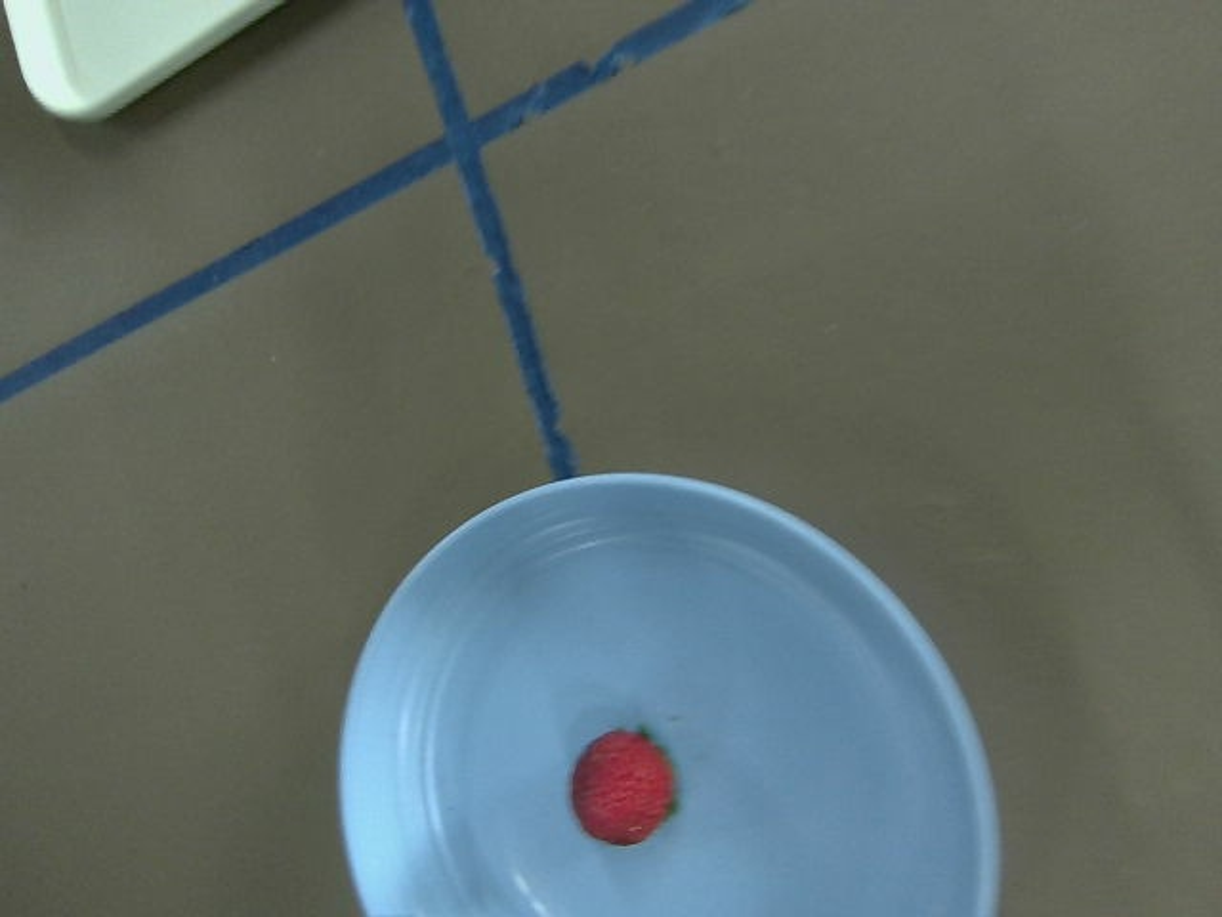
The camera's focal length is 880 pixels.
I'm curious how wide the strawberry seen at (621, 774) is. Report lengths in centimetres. 3.2
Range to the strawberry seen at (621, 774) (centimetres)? 25.9
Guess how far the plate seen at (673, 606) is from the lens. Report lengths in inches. 10.7
